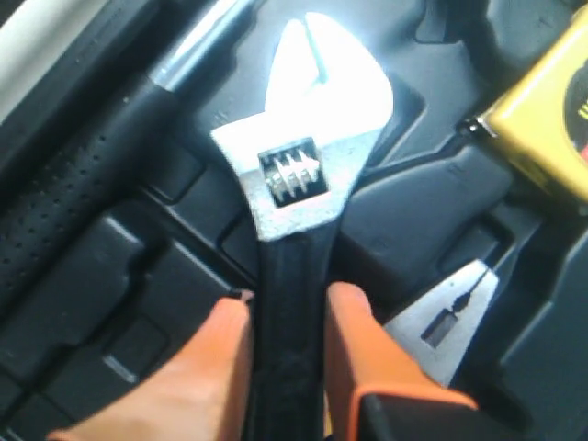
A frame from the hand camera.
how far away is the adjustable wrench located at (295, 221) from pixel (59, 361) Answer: Approximately 0.073 metres.
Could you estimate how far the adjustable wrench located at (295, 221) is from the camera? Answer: Somewhere near 0.109 metres.
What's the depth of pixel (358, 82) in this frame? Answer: About 0.111 metres from the camera.
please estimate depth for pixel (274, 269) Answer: I'd estimate 0.108 metres.
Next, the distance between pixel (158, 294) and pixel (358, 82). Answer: 0.076 metres or so.
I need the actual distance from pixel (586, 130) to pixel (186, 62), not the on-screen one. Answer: Estimated: 0.099 metres.
